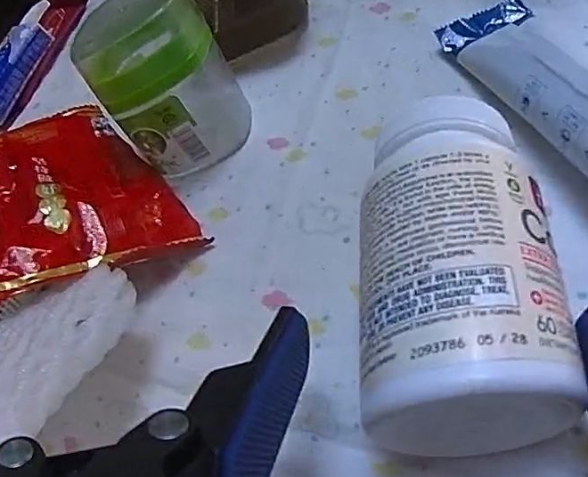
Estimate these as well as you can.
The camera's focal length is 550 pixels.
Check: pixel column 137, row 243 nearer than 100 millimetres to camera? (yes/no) no
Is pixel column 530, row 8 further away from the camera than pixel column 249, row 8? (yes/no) no
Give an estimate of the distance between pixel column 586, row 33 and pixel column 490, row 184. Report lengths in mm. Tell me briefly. About 115 millimetres apart.
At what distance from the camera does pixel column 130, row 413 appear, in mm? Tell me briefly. 171 millimetres from the camera.
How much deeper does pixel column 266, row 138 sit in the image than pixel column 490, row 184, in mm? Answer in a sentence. My estimate is 108 millimetres.
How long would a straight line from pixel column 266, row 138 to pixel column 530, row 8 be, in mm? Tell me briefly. Around 119 millimetres.
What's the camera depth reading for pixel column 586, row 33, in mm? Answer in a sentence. It's about 174 millimetres away.
